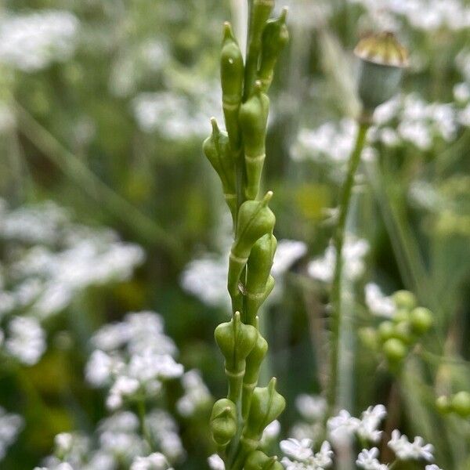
Q1. Say how far the seed pod cluster at column 399, row 329 is from the white flower cluster at column 107, row 449.
A1. about 5.1cm

Q2. What's the camera depth reading for the seed pod cluster at column 399, row 329?
A2. about 15.6cm

Q3. What's the spatial distance between the surface at column 241, row 226 and the green fruit capsule at column 231, row 83?
A3. about 1.5cm

Q4. For the white flower cluster at column 107, row 449 and the green fruit capsule at column 231, row 83, whose distance to the camera is larger?
A4. the white flower cluster

Q5. How far into the scene is the surface at column 252, row 366, counting from the camera?
A5. about 12.0cm

